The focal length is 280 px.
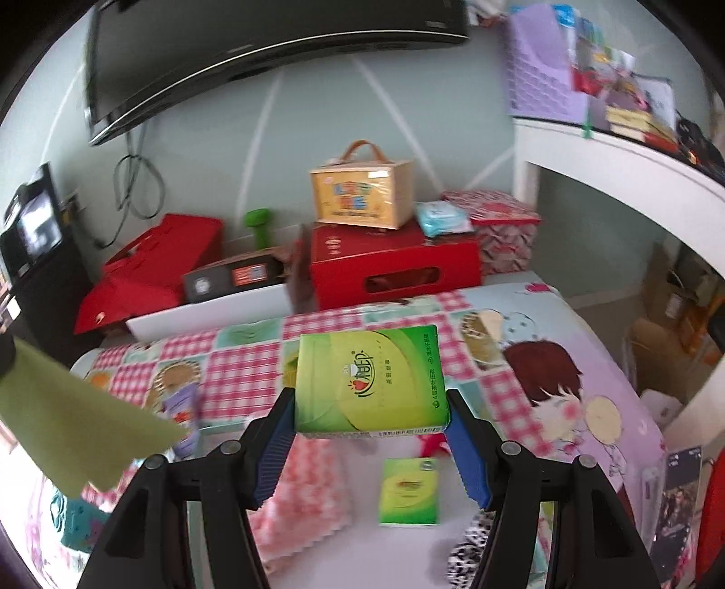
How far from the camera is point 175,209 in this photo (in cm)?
59.9

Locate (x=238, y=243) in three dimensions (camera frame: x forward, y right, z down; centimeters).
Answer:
(69.2, -35.6, -21.1)

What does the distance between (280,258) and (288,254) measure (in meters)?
0.03

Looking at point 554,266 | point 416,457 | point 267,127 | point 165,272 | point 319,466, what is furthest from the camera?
point 554,266

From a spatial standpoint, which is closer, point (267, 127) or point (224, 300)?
point (224, 300)

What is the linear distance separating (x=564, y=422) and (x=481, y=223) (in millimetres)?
423

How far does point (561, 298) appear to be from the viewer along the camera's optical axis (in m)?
0.40

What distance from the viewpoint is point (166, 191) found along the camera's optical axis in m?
0.56

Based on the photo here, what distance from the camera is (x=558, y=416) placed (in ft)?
0.80

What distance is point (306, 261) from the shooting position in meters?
0.61

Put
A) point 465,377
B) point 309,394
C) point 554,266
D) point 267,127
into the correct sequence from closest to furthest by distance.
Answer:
point 309,394 → point 465,377 → point 267,127 → point 554,266

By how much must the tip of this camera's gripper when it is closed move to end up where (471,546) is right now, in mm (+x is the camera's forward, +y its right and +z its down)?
(16, 76, 132)

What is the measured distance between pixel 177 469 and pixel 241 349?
350mm

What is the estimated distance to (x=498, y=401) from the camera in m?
0.28

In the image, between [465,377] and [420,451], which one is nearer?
[420,451]

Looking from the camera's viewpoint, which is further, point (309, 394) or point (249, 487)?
point (309, 394)

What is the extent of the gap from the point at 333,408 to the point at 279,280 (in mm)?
405

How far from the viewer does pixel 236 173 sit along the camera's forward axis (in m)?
0.58

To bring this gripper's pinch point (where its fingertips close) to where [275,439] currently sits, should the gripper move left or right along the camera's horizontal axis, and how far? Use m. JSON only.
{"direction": "left", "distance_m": 0.032}

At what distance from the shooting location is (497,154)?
0.61 meters

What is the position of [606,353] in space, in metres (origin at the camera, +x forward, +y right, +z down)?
(0.287, 0.341, 0.048)

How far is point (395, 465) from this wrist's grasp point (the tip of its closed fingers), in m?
0.13

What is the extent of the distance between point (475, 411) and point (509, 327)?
0.15 metres

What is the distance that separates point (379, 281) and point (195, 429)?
1.270ft

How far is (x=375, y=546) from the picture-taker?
179 mm

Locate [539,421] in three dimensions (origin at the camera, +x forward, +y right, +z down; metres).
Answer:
(0.248, 0.188, 0.111)

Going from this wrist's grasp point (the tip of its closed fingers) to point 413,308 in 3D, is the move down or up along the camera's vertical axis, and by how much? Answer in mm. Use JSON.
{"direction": "up", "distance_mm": 54}
